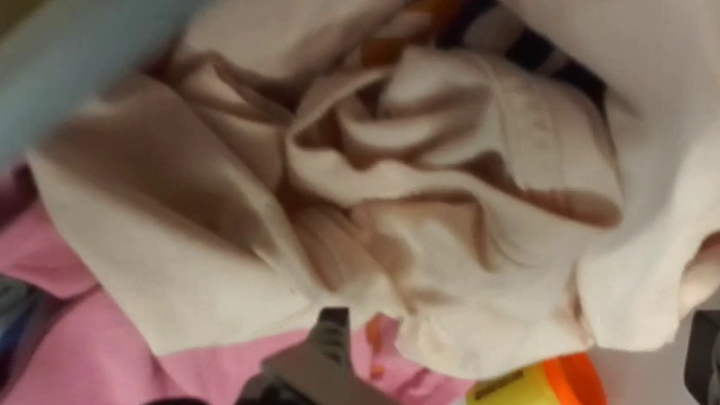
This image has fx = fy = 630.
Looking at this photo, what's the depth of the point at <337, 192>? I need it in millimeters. roughly 199 millimeters
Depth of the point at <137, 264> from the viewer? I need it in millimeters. roughly 192 millimeters
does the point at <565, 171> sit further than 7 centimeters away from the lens yes
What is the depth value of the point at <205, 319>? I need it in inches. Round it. roughly 8 inches
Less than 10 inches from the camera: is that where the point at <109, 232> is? yes
